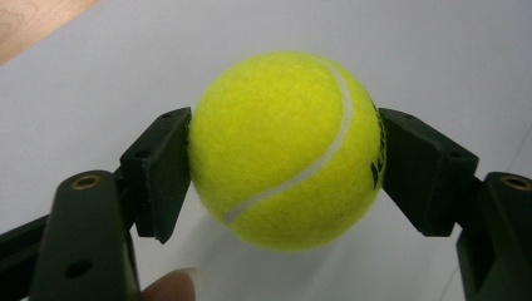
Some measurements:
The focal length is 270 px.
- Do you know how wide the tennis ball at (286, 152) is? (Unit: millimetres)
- 67 mm
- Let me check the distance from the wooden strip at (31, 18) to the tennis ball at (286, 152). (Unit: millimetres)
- 267 mm
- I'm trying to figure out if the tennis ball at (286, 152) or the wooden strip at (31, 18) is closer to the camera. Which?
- the tennis ball
